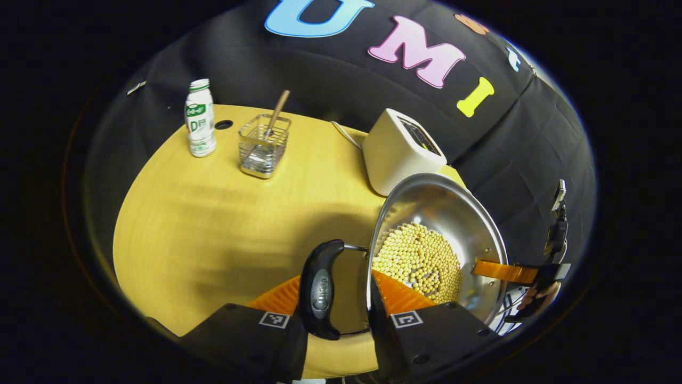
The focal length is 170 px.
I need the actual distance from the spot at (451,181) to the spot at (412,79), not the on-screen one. 0.535 meters
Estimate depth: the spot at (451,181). 0.200 meters
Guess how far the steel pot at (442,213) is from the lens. 0.230 meters
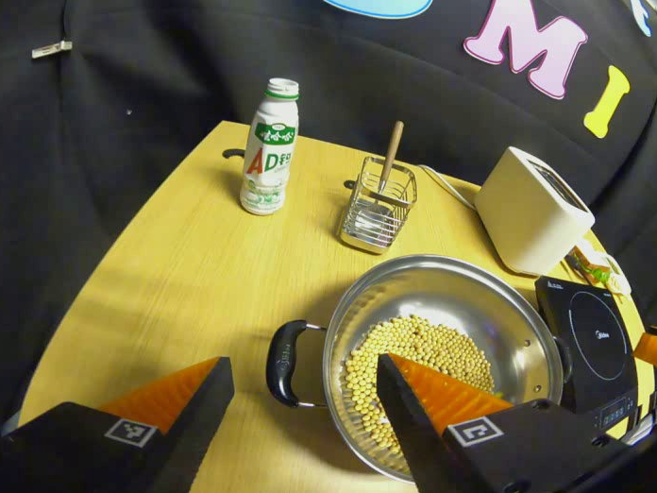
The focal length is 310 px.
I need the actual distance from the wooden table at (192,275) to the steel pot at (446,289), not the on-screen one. 0.284 meters
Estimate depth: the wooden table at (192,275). 0.299 meters
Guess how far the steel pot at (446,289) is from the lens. 0.329 meters
